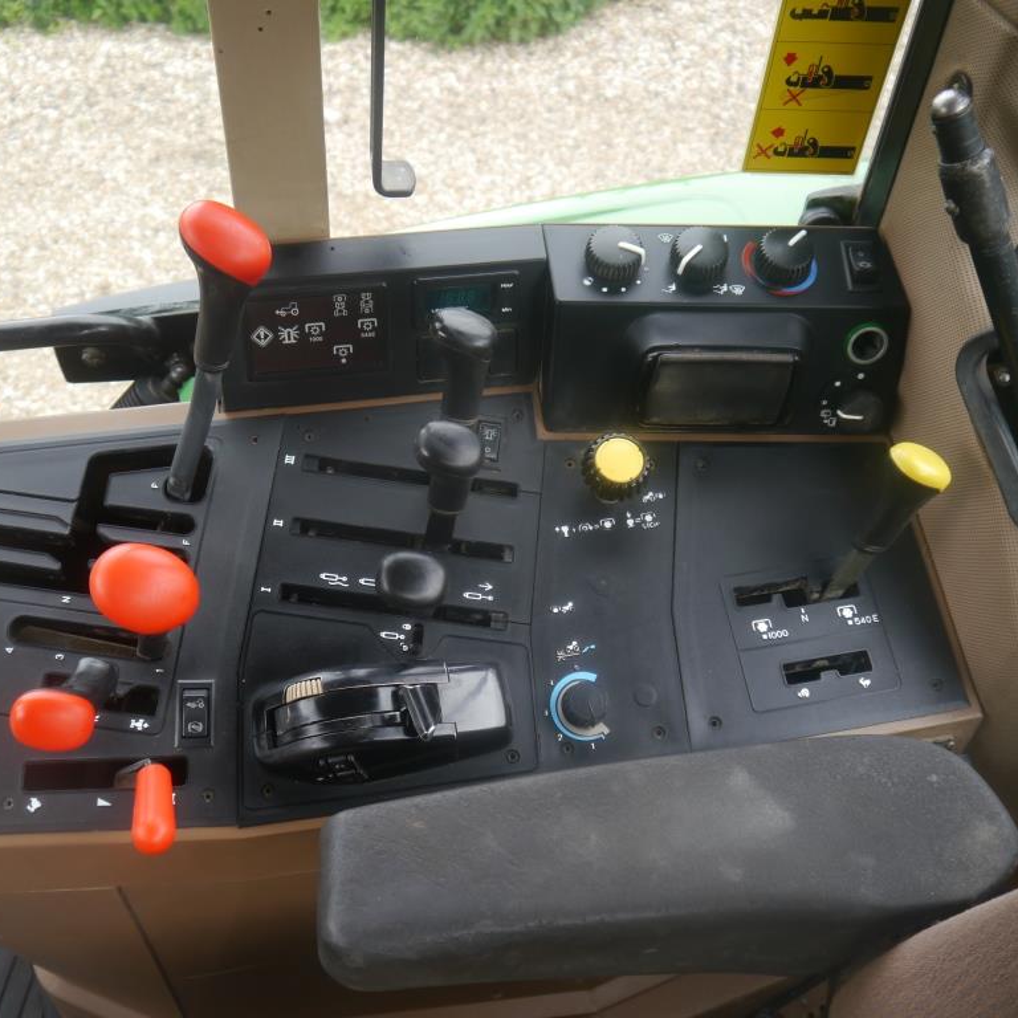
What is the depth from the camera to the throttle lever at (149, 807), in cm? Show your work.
Edges: (140, 761), (164, 852)
Real size across the line of sight: about 5.7 cm
Apparent size = sqrt((164 - 140)^2 + (852 - 761)^2) = 94 px
Focal length: about 1100 px
Distance from the camera = focal length * real size / apparent size = 1100 * 5.7 / 94 = 66.7 cm
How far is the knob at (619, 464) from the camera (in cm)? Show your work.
Edges: (616, 434), (616, 501)
Real size across the line of sight: about 4.7 cm
Apparent size = 501 - 434 = 67 px
Distance from the camera = focal length * real size / apparent size = 1100 * 4.7 / 67 = 77.2 cm
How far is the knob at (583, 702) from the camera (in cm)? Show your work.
Edges: (580, 671), (580, 741)
Real size across the line of sight: about 4.5 cm
Apparent size = 741 - 671 = 70 px
Distance from the camera = focal length * real size / apparent size = 1100 * 4.5 / 70 = 70.7 cm
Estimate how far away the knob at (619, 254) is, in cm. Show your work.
Edges: (615, 226), (615, 289)
Real size across the line of sight: about 4.3 cm
Apparent size = 289 - 226 = 63 px
Distance from the camera = focal length * real size / apparent size = 1100 * 4.3 / 63 = 75.1 cm
